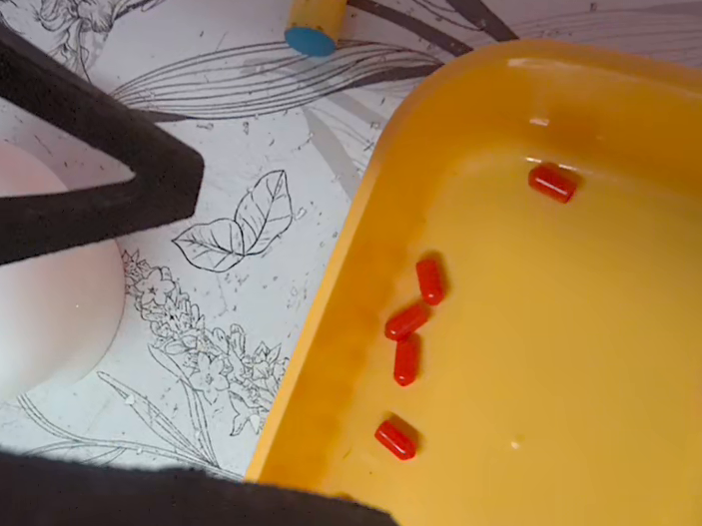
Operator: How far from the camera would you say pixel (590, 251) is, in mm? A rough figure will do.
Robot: 296 mm
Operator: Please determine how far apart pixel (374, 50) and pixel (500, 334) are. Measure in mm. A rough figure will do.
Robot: 140 mm
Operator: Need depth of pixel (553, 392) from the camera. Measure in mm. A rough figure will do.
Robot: 287 mm
